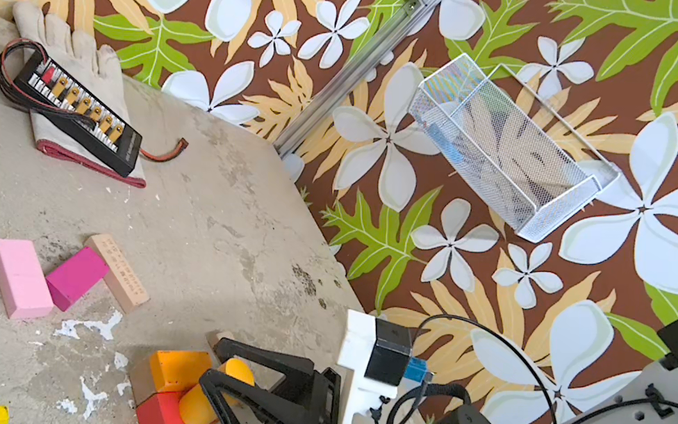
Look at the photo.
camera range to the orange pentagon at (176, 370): 14 in
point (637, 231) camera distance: 29 in
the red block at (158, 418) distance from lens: 13 in
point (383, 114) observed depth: 39 in
